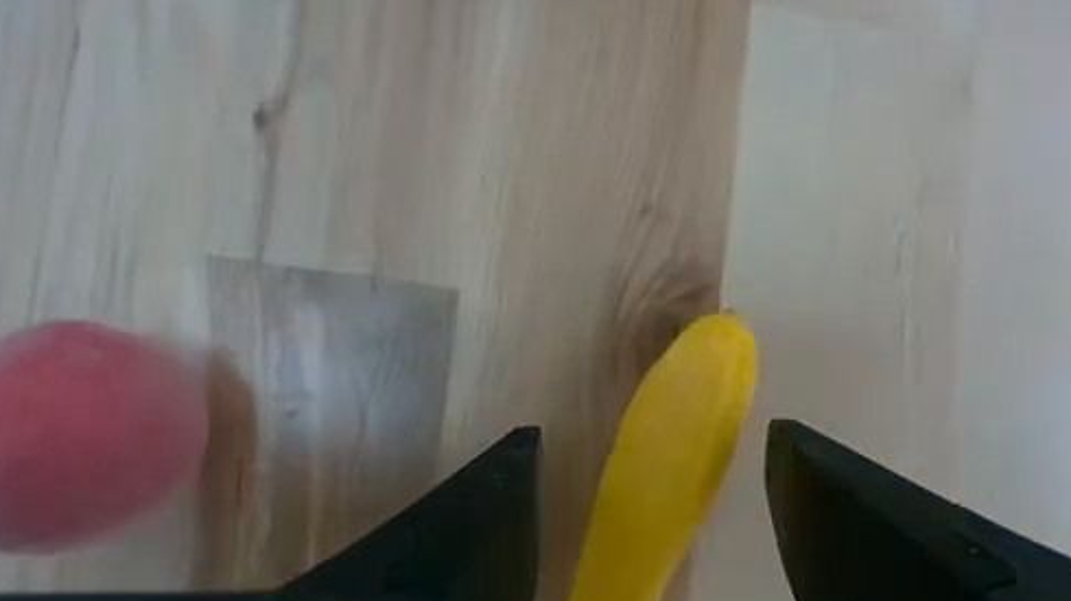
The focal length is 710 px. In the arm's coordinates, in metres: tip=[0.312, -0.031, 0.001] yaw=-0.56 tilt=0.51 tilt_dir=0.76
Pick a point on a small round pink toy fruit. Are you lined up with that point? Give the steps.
Small round pink toy fruit: pixel (51, 435)
Where the gripper would land: (652, 453)
Gap right in the picture ≈ -0.078 m
Gap up in the picture ≈ 0.003 m
Picture right, in the arm's axes = (cos(yaw), sin(yaw)) = (cos(-0.56), sin(-0.56)) = (0.847, -0.531)
Picture up, in the arm's axes = (-sin(yaw), cos(yaw)) = (0.531, 0.847)
Move = gap right × picture right + gap up × picture up = -0.078 × (0.847, -0.531) + 0.003 × (0.531, 0.847) = (-0.064, 0.044) m
Goal = tip + move = (0.312, -0.031) + (-0.064, 0.044) = (0.248, 0.013) m
Length of the move = √((-0.064)² + 0.044²) = 0.078 m
Lined up (within 0.02 m)? 0.078 ≥ 0.02, so no
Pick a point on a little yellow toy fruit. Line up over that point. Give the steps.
Little yellow toy fruit: pixel (683, 418)
Where the gripper would land: (652, 453)
Gap right in the picture ≈ 0.003 m
Gap up in the picture ≈ 0.006 m
Picture right, in the arm's axes = (cos(yaw), sin(yaw)) = (cos(-0.56), sin(-0.56)) = (0.847, -0.531)
Picture up, in the arm's axes = (-sin(yaw), cos(yaw)) = (0.531, 0.847)
Move = gap right × picture right + gap up × picture up = 0.003 × (0.847, -0.531) + 0.006 × (0.531, 0.847) = (0.006, 0.003) m
Goal = tip + move = (0.312, -0.031) + (0.006, 0.003) = (0.318, -0.028) m
Length of the move = √(0.006² + 0.003²) = 0.007 m
Already lined up (within 0.02 m)? 0.007 < 0.02, so yes
